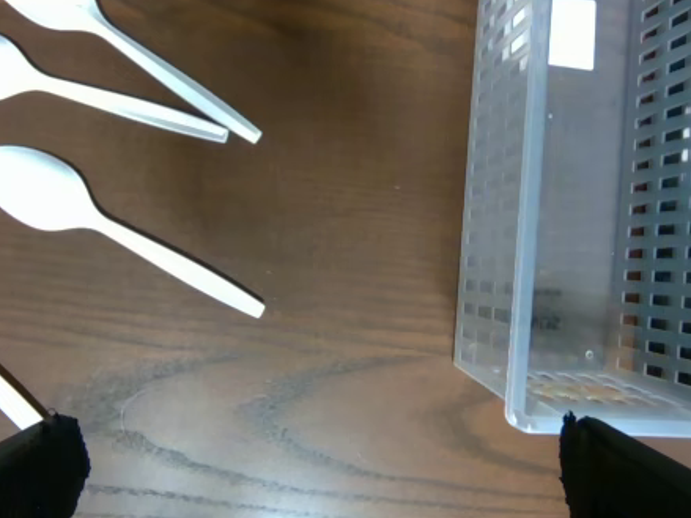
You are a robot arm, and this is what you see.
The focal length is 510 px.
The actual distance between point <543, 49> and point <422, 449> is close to 22.2 cm.
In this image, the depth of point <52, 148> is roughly 26.2 cm.
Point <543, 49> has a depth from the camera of 22.9 cm.
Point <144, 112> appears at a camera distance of 27.1 cm.
